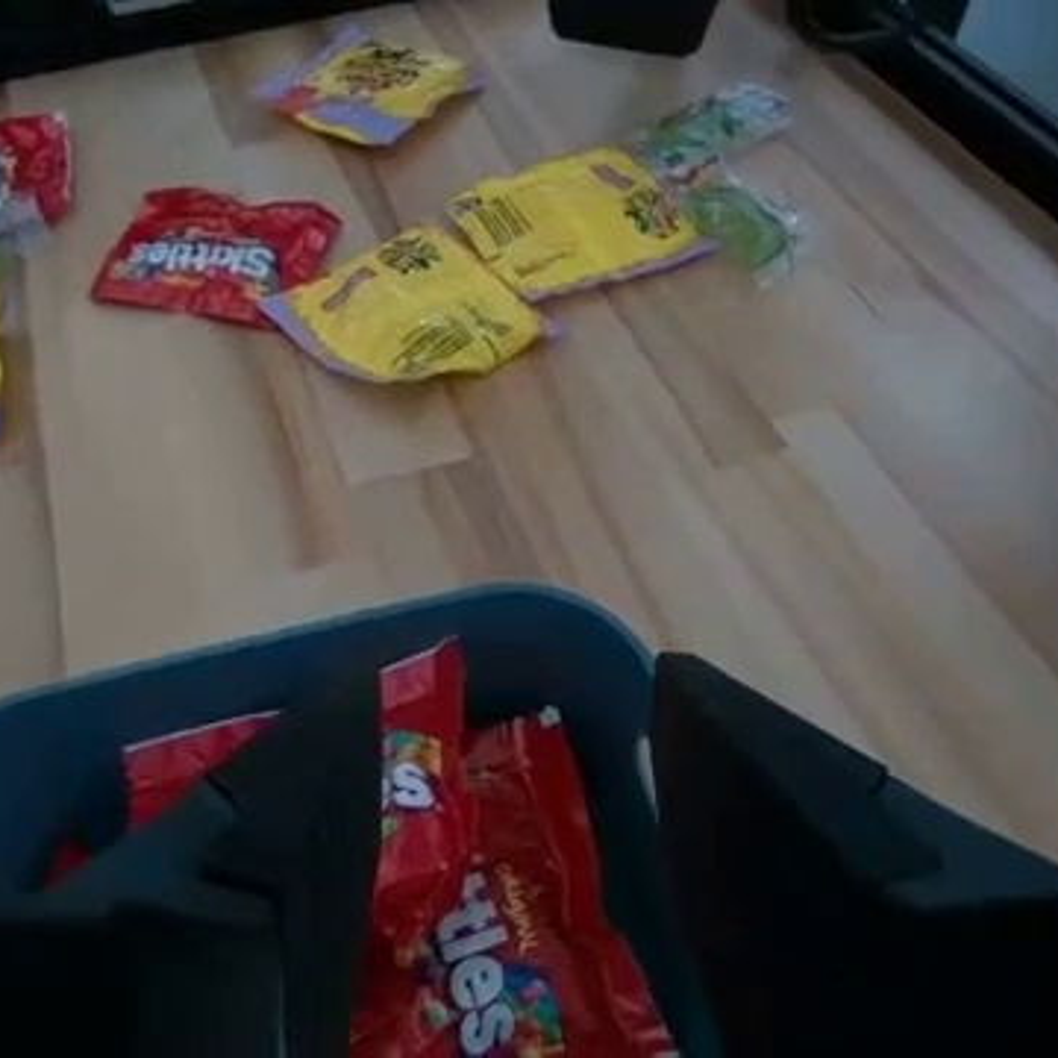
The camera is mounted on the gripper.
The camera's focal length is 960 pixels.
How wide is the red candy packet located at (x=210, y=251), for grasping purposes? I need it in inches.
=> My estimate is 3.2 in.
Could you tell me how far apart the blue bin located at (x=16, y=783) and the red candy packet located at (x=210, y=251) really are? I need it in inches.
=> I get 8.9 in.
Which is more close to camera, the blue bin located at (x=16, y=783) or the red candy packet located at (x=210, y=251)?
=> Should be the blue bin.
